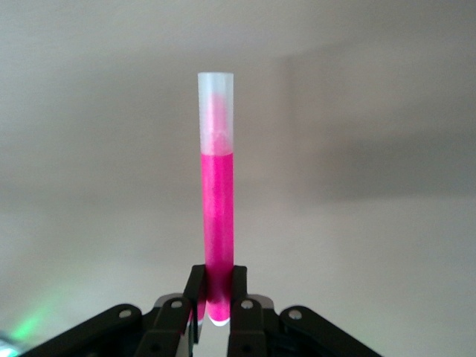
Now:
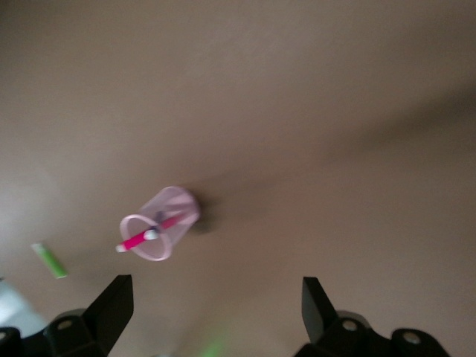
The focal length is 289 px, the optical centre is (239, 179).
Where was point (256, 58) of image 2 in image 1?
out of view
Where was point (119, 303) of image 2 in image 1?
on the gripper
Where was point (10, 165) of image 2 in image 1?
out of view
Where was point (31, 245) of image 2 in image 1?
out of view
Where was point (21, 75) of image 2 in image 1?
out of view
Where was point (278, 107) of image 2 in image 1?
out of view
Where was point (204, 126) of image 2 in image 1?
out of view
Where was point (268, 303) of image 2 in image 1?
[48, 292]
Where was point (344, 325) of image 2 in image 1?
on the gripper
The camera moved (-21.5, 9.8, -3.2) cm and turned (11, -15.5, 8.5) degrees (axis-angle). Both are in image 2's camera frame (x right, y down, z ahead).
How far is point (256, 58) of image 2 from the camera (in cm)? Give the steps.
In image 1: out of view, so can't triangulate
Depth by eye ≈ 34.8 cm
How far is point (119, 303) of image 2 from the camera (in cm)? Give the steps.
In image 1: it moves with the camera, so can't triangulate
Depth by eye ≈ 13.2 cm
